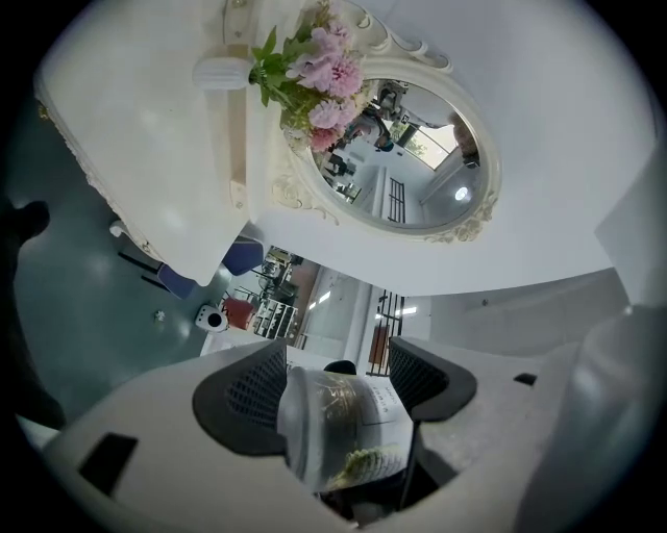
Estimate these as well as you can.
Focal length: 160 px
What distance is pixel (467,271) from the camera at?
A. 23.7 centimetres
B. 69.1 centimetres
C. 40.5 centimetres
B. 69.1 centimetres
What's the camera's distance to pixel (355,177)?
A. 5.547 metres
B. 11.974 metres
A. 5.547 metres
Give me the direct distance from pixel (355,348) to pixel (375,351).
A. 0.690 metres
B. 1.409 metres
A. 0.690 metres
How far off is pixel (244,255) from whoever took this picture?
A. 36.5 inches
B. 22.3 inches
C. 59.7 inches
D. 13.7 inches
A. 36.5 inches
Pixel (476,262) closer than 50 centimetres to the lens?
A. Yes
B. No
B. No
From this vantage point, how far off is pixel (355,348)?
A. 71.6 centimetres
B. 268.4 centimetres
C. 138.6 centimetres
B. 268.4 centimetres
